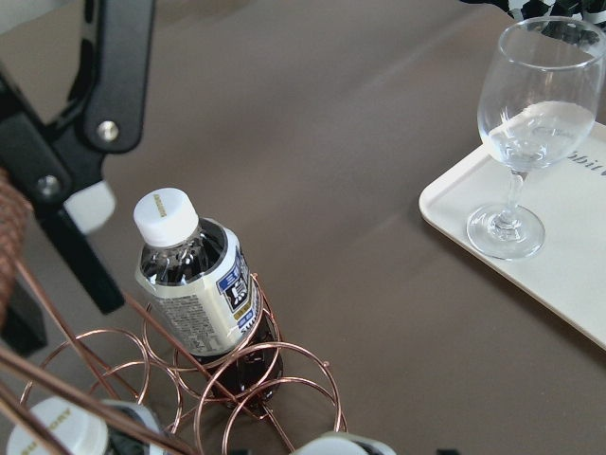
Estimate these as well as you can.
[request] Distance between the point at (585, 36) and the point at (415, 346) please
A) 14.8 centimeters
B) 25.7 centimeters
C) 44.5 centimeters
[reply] B
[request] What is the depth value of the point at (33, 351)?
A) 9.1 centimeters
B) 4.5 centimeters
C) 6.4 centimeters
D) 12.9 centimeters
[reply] D
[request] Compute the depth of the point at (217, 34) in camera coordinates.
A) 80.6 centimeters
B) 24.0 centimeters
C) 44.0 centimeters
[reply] A
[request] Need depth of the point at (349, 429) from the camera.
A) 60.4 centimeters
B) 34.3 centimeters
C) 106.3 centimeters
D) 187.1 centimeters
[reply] B
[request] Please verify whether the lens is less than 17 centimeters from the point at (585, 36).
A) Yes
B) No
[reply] B
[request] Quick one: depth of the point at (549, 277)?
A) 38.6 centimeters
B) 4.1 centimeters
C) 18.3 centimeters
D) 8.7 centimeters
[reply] A
